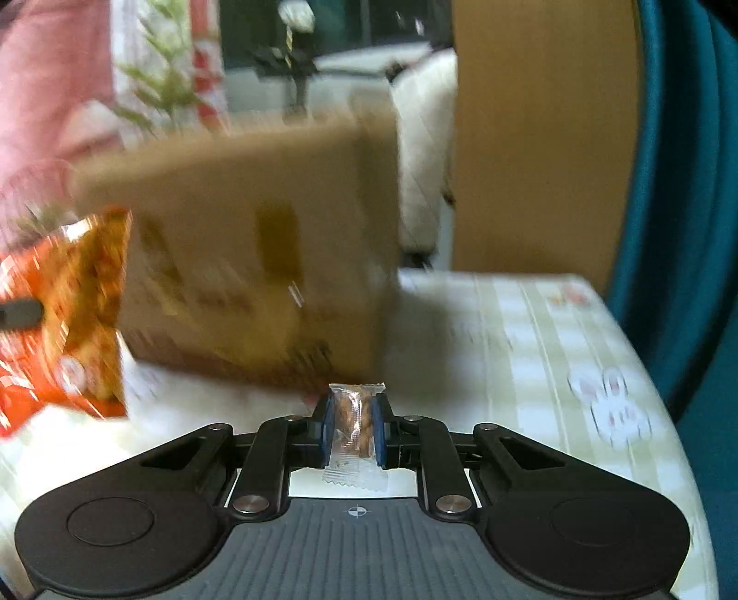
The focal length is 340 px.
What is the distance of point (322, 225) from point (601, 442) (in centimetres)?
28.6

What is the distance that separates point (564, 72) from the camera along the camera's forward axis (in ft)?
1.08

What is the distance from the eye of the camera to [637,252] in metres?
0.37

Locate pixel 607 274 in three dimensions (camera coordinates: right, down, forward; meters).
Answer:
(0.425, -0.087, 0.473)

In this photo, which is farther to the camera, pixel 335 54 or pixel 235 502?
pixel 335 54

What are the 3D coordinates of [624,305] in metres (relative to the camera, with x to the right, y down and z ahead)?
(0.405, -0.030, 0.409)

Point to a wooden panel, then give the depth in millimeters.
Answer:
(544, 139), 421 millimeters

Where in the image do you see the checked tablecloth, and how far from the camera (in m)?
(531, 346), 0.347 m

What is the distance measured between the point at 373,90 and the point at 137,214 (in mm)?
1309

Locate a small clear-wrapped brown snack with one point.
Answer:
(353, 427)

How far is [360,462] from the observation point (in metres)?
0.12

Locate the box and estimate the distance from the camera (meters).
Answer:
[258,259], 0.232 meters

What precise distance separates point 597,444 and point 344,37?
1799 millimetres

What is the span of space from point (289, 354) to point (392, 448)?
20.0 cm

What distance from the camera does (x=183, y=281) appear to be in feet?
0.84

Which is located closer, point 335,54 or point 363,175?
point 363,175

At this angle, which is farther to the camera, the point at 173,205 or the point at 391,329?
the point at 391,329

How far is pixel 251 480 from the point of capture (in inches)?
2.56

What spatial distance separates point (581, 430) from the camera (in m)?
0.25

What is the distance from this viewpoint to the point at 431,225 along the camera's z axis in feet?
2.75

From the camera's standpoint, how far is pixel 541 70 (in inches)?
13.94
